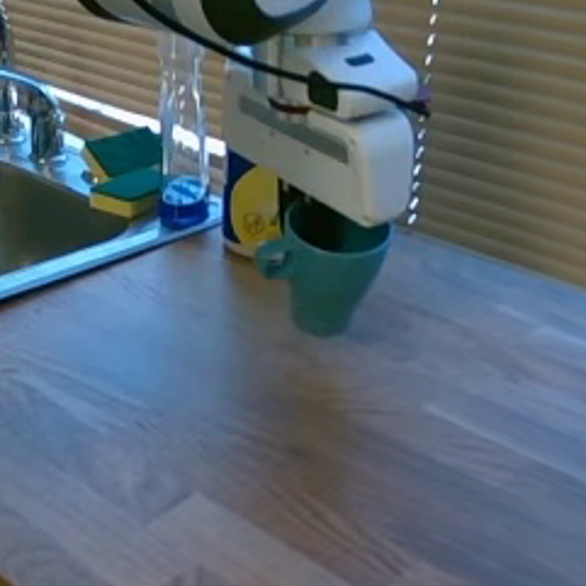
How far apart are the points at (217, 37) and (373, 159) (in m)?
0.134
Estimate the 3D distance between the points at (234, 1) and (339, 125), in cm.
12.8
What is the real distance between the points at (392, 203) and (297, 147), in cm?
9.9
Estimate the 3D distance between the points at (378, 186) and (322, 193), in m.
0.069
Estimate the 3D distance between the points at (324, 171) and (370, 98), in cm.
8.2
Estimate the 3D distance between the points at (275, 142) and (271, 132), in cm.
0.9
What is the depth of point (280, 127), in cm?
73.8
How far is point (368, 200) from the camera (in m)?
0.666
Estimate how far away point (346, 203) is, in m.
0.692
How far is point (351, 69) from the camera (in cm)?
64.6
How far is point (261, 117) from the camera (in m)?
0.758
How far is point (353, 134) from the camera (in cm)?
64.5
